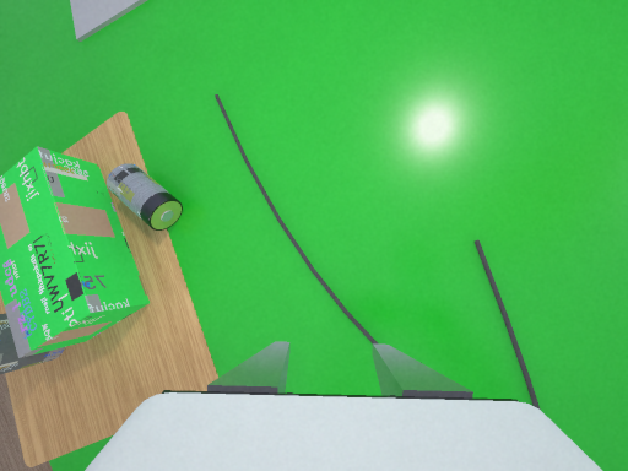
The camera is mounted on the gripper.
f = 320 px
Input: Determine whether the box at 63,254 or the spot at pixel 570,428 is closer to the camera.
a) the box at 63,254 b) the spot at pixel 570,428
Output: b)
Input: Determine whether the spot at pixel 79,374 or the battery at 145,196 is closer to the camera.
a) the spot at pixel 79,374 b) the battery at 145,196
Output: b)
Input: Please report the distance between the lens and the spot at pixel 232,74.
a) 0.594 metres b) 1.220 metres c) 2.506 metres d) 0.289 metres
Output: d)
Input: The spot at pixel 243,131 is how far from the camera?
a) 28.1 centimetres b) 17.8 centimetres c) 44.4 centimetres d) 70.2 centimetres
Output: a)
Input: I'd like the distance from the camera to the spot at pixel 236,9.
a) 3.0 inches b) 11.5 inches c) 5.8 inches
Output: b)
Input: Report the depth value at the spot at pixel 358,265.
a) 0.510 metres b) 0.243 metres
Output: b)
